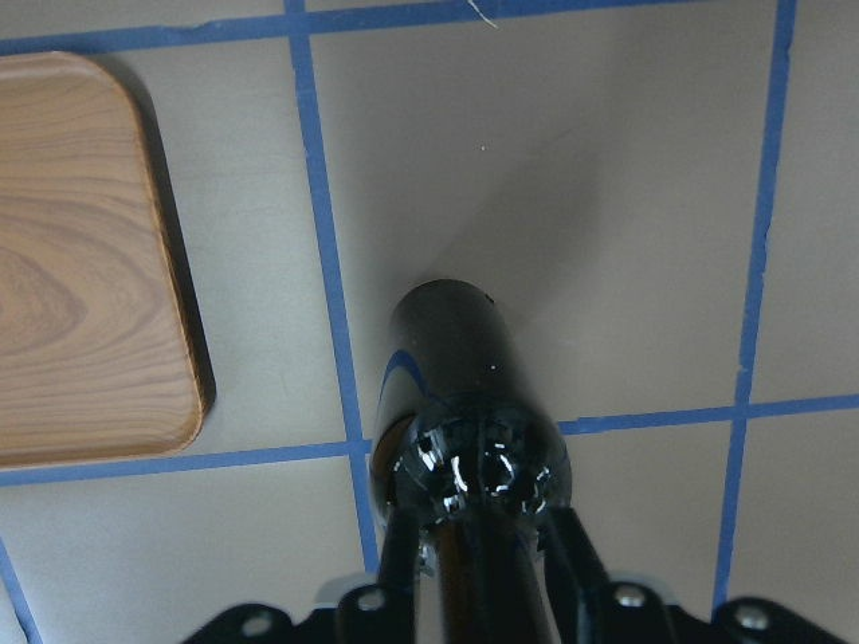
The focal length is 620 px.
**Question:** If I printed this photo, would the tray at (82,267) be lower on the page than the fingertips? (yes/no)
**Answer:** No.

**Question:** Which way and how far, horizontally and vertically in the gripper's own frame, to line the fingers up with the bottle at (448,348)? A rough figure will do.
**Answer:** Left 1 cm; up 4 cm.

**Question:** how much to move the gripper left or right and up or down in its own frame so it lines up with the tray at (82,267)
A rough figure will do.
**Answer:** Left 21 cm; up 7 cm.

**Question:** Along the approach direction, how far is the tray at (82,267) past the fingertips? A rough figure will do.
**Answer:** 19 cm.

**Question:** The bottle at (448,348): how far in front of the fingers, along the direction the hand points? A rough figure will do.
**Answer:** 10 cm.

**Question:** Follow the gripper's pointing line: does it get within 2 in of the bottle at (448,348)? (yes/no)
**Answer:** Yes.

